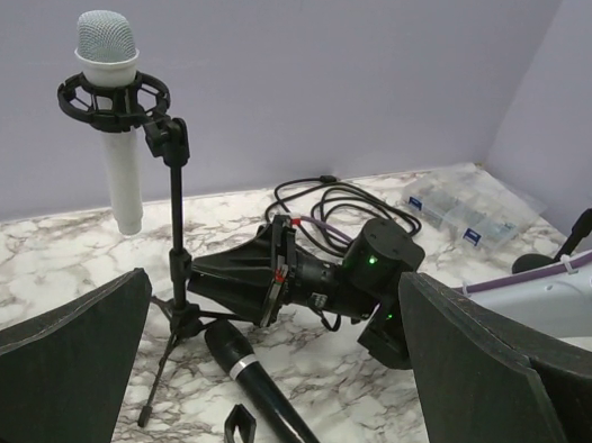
Is the sign of range_to(the white microphone at (106, 52)) minus range_to(the mic at (231, 350)) negative or positive? Answer in JSON.
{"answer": "negative"}
Which way would a fan aimed from the white microphone at (106, 52) at the mic at (231, 350) push the air, right or left as seen by the camera? Answer in JSON.
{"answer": "right"}
If this image were shown on a transparent display and viewed from its front, is the mic at (231, 350) to the right or left of the white microphone at (106, 52)? Answer in JSON.
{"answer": "right"}
